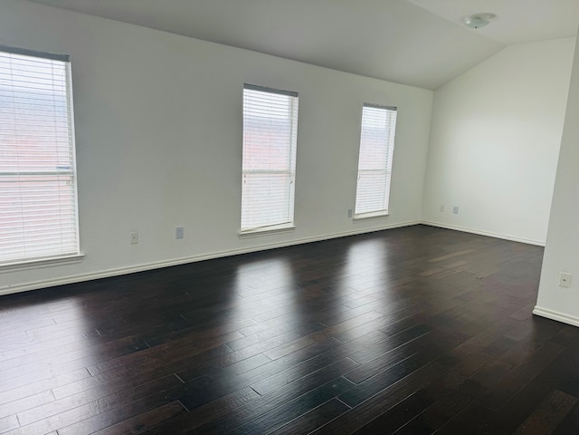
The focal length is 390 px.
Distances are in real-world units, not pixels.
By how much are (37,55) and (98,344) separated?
2233 mm

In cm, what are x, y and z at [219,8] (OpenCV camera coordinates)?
(-61, -182, 343)

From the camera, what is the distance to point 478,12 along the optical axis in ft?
14.0

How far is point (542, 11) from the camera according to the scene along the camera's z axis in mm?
4207

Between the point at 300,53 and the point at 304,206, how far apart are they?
1.81 meters

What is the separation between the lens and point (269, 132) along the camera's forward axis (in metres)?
4.59

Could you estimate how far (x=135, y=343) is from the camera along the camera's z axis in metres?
2.46

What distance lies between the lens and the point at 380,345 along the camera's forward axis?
2547mm

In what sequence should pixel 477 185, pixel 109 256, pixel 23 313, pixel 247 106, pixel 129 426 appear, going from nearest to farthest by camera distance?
pixel 129 426 < pixel 23 313 < pixel 109 256 < pixel 247 106 < pixel 477 185

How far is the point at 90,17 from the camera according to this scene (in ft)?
10.5

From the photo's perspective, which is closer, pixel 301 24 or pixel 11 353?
pixel 11 353

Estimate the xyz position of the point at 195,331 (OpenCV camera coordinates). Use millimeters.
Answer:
(-629, 762, 2646)

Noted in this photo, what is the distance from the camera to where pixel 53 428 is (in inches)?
67.7

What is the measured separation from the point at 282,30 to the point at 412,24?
5.12 ft

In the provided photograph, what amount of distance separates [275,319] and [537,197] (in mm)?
4632

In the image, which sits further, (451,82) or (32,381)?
(451,82)

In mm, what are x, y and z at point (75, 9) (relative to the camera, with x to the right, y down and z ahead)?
(-1675, -1626, 3086)

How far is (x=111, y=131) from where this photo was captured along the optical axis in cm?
344

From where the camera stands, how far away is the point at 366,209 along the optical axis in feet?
19.9

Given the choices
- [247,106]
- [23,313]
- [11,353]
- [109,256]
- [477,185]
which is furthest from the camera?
[477,185]

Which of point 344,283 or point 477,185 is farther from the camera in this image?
point 477,185

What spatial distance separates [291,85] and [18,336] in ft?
11.8

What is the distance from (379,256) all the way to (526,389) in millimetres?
2605
